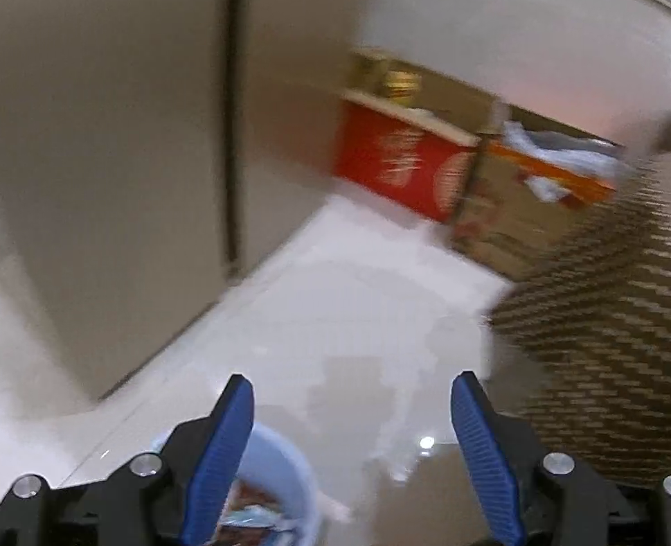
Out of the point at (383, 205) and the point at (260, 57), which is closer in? The point at (260, 57).
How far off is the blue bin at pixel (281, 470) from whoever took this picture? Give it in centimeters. 56.4 cm.
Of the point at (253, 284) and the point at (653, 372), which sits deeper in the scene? The point at (253, 284).
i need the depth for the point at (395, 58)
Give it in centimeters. 126.7 cm.
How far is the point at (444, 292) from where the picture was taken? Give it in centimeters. 113.9 cm.
